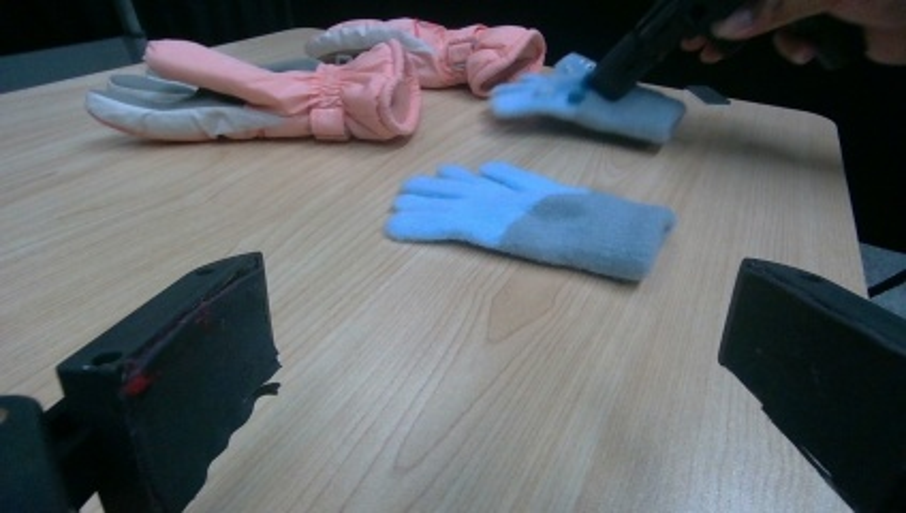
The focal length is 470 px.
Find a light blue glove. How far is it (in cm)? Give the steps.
Location: (644, 116)
Endpoints: (514, 82), (685, 110)
Span in the image = √((685 - 514)² + (110 - 82)²) = 173 px
Real span ≈ 11.8 cm
Depth = focal length × real span / span in the image = 470 × 11.8 / 173 = 32.1 cm
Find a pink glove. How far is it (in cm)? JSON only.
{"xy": [357, 99], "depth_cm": 28.5}
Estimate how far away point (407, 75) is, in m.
0.335
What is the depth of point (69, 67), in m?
1.045
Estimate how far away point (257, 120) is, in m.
0.301
